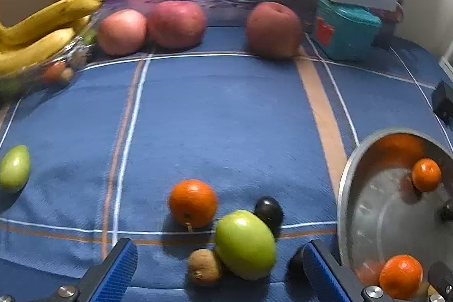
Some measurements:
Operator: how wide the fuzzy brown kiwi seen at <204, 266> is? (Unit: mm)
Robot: roughly 24 millimeters
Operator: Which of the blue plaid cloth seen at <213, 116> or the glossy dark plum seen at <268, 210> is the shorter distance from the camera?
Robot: The glossy dark plum.
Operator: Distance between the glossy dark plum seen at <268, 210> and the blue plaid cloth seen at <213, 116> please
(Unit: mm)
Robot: About 115 millimeters.
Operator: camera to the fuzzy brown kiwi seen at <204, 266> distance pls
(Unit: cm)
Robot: About 15.8 centimeters from the camera.
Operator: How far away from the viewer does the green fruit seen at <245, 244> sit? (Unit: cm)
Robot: Looks like 15.1 centimeters.
